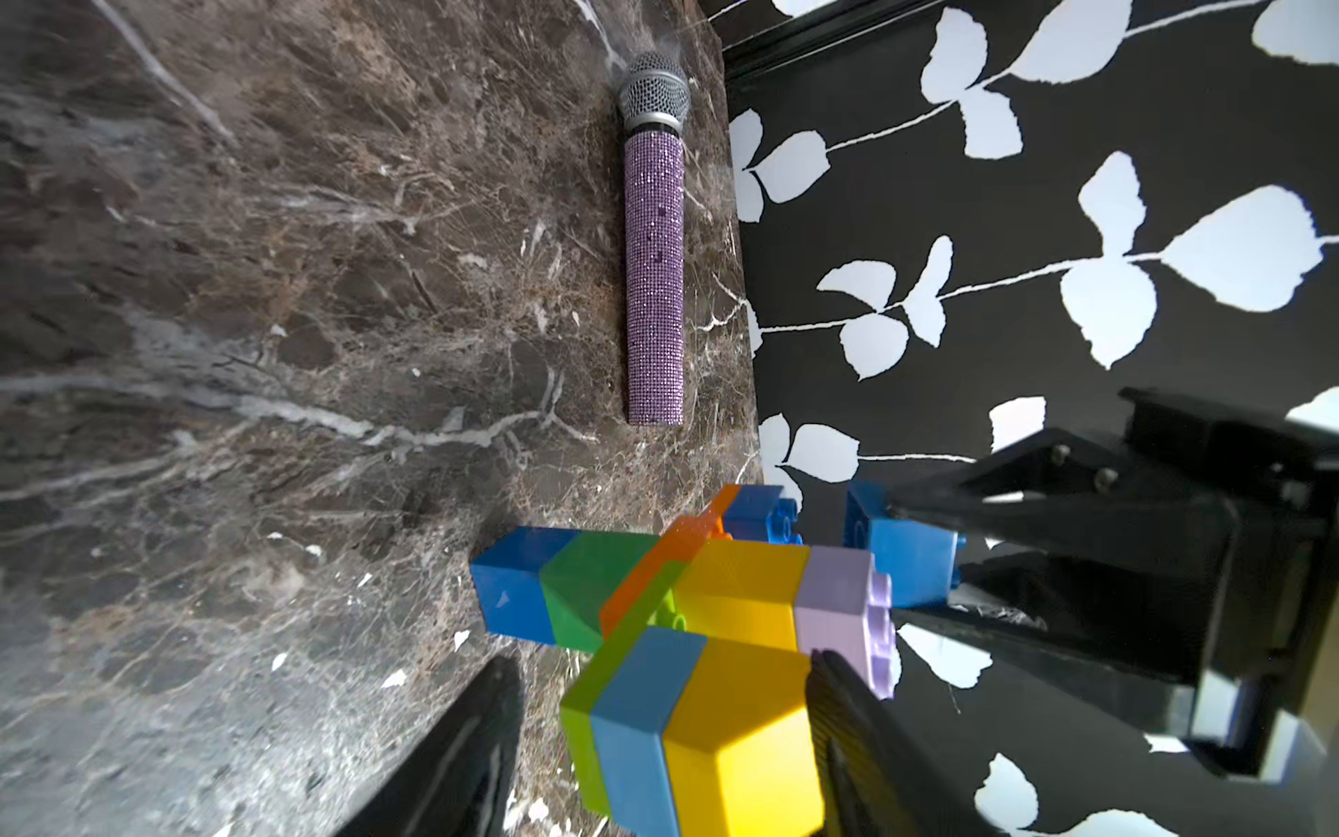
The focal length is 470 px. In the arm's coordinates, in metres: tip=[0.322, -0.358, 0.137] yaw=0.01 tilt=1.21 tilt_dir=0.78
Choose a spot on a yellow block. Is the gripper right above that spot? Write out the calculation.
Yellow block: pixel (736, 588)
Spot straight below the gripper: (322, 620)
Error right in the image ~ 0.057 m
Error up in the image ~ 0.009 m
Image right, in the arm's axes = (cos(yaw), sin(yaw)) = (cos(0.01), sin(0.01)) = (1.000, 0.010)
Image up, in the arm's axes = (-sin(yaw), cos(yaw)) = (-0.010, 1.000)
Move = error right * image right + error up * image up = 0.057 * (1.000, 0.010) + 0.009 * (-0.010, 1.000) = (0.057, 0.010) m
Target = tip + move = (0.322, -0.358) + (0.057, 0.010) = (0.379, -0.348) m
Distance to move = sqrt(0.057**2 + 0.010**2) = 0.058 m
Lined up (within 0.02 m)? 0.058 >= 0.02, so no
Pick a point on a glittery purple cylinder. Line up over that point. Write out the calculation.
Glittery purple cylinder: pixel (653, 152)
Spot straight below the gripper: (322, 620)
Error right in the image ~ 0.141 m
Error up in the image ~ 0.251 m
Image right, in the arm's axes = (cos(yaw), sin(yaw)) = (cos(0.01), sin(0.01)) = (1.000, 0.010)
Image up, in the arm's axes = (-sin(yaw), cos(yaw)) = (-0.010, 1.000)
Move = error right * image right + error up * image up = 0.141 * (1.000, 0.010) + 0.251 * (-0.010, 1.000) = (0.138, 0.252) m
Target = tip + move = (0.322, -0.358) + (0.138, 0.252) = (0.460, -0.106) m
Distance to move = sqrt(0.138**2 + 0.252**2) = 0.287 m
Lined up before moving (within 0.02 m)? 0.287 >= 0.02, so no
